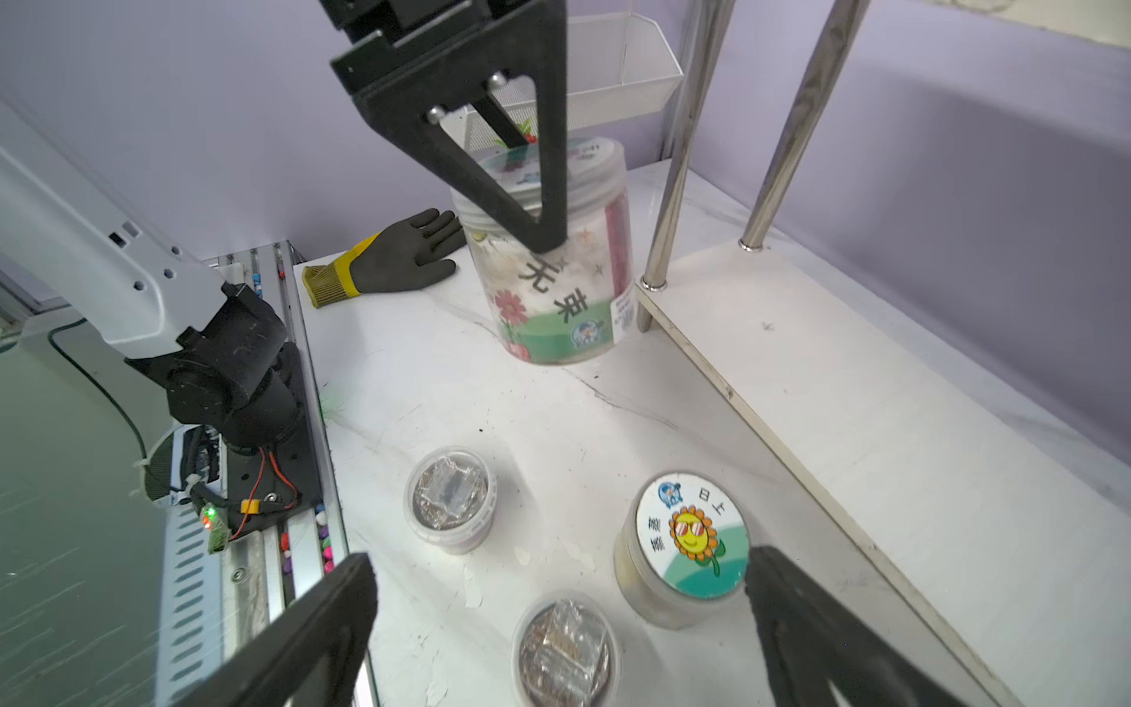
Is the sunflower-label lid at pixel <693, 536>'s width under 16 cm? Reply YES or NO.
YES
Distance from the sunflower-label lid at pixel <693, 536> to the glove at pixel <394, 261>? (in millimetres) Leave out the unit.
474
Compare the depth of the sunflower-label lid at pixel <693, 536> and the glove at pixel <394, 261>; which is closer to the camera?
sunflower-label lid
